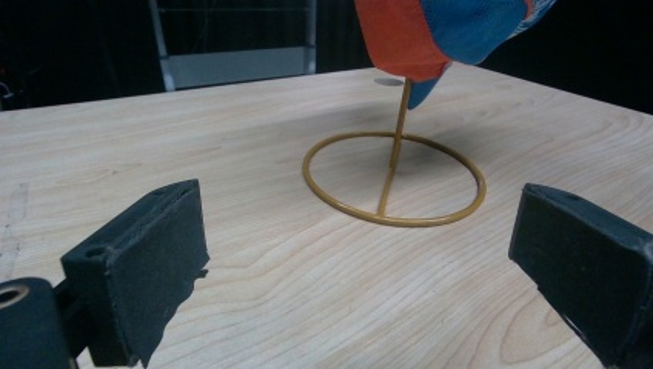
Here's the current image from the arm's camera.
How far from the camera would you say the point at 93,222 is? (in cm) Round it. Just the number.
23
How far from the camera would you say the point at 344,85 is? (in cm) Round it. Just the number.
53
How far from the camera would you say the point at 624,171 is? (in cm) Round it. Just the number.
33
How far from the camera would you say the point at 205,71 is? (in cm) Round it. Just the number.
164
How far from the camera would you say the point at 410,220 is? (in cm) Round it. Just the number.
24
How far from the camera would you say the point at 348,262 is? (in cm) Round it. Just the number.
21
